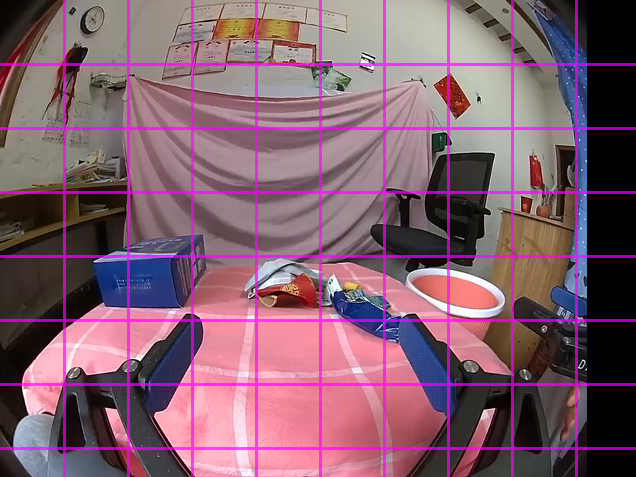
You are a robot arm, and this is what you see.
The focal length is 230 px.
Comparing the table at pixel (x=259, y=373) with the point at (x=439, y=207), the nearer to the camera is the table at pixel (x=259, y=373).
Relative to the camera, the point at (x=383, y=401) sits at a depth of 14.7 cm.
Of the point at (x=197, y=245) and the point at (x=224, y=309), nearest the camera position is the point at (x=224, y=309).
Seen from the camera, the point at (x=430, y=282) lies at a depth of 57.2 cm.
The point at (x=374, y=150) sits 123.9 cm from the camera.
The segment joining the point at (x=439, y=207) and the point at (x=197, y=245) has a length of 125.4 cm.
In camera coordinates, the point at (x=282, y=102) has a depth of 110.1 cm.
